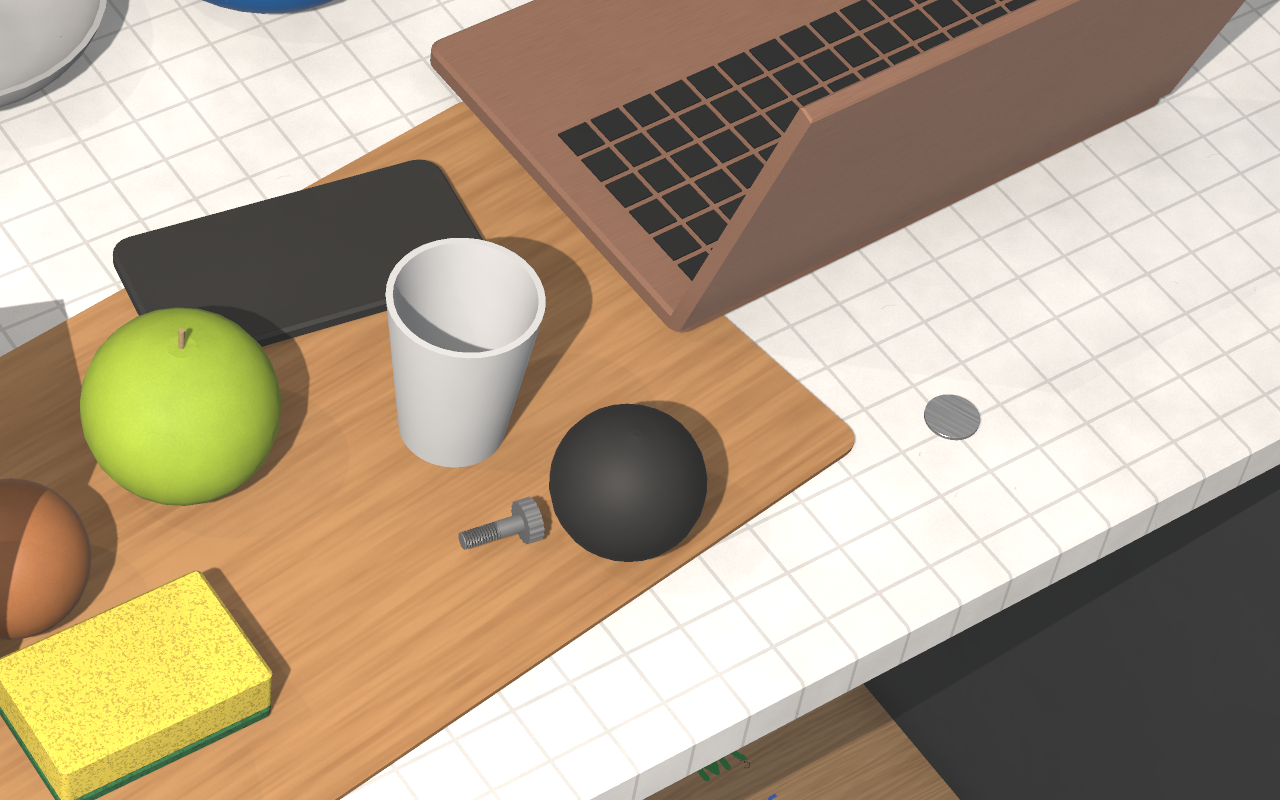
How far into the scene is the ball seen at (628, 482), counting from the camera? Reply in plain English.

I'd say 133 cm.

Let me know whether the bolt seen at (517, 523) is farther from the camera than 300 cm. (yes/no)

No.

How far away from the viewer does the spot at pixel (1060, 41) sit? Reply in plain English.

I'd estimate 139 cm.

